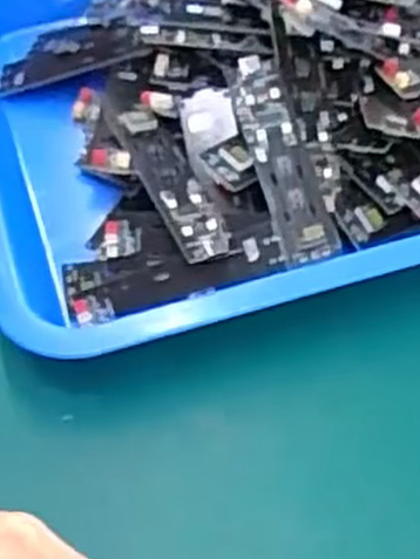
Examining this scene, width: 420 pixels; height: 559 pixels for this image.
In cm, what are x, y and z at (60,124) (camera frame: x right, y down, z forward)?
(-7.3, -7.5, 47.9)

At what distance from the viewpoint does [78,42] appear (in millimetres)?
500

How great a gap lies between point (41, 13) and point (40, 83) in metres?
0.057

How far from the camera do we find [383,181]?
1.338 ft

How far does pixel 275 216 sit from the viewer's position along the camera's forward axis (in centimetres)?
38.8

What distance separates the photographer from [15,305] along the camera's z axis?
374mm

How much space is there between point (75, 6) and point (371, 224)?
0.222 meters

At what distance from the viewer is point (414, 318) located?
40.2 centimetres

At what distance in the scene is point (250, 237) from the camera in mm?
386

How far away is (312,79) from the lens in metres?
0.413

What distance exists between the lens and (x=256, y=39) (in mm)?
429

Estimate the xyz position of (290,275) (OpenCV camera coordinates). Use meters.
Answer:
(0.033, -0.001, 0.375)

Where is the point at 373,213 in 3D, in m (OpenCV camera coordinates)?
(0.072, -0.028, 0.404)

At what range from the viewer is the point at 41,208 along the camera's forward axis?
0.445 m

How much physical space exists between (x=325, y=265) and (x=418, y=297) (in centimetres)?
5.6

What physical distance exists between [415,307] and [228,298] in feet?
0.297
